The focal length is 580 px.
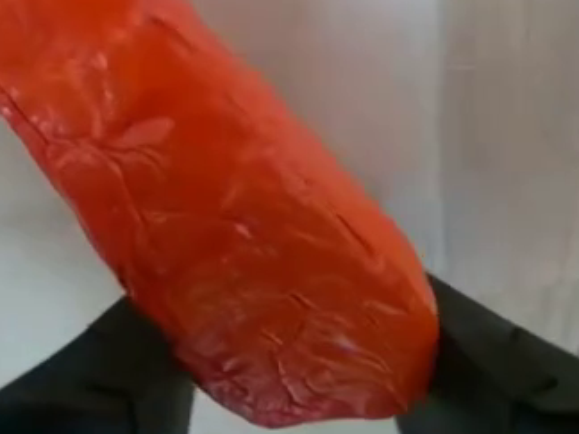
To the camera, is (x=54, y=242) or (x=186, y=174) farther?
(x=54, y=242)

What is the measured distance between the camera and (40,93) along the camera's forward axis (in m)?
0.064

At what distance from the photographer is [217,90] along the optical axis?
2.57 inches

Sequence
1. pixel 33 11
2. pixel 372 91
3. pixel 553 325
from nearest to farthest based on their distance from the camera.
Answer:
pixel 33 11 → pixel 372 91 → pixel 553 325

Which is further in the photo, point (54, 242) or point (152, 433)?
point (54, 242)

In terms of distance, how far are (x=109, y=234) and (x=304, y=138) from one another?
0.087ft

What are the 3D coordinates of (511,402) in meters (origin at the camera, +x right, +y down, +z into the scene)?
(0.022, 0.019, 0.062)

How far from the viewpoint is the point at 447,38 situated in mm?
89

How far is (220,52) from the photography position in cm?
6.7

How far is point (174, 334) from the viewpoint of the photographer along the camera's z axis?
0.073 meters

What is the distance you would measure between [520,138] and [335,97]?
0.032m

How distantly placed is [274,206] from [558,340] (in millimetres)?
81

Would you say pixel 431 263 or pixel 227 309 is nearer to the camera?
pixel 227 309

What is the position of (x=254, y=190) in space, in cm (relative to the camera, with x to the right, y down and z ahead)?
(-0.4, -0.3, 6.8)

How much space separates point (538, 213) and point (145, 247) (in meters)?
0.071

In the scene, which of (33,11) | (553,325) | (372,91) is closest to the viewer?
(33,11)

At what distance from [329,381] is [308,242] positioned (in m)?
0.020

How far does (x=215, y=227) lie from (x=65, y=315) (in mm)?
49

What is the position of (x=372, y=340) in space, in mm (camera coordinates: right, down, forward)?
(10, 16, 76)

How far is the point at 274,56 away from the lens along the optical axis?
0.086 meters

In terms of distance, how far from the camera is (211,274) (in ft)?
0.235

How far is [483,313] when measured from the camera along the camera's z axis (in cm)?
8.2

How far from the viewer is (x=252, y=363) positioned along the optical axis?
7.7 cm
